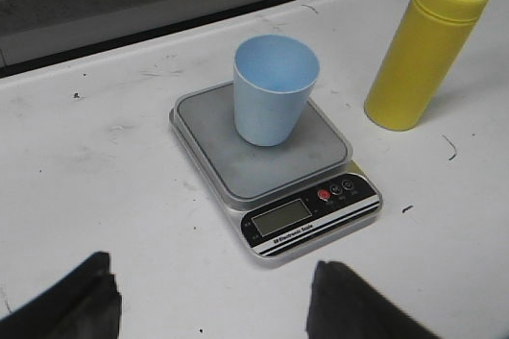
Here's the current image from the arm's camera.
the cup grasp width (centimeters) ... 6.7
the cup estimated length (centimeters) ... 9.9
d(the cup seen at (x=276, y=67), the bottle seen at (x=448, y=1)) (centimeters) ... 15.6
